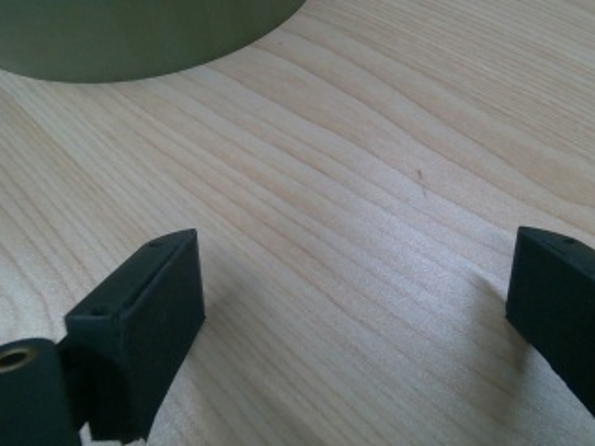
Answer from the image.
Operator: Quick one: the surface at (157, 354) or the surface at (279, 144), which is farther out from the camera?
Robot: the surface at (279, 144)
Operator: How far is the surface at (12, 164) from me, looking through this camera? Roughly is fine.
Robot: 13 cm
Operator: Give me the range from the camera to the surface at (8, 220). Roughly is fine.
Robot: 12 cm
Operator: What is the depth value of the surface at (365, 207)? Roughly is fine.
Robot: 12 cm
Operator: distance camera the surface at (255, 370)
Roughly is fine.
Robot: 10 cm
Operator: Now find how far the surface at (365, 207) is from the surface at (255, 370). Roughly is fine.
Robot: 5 cm
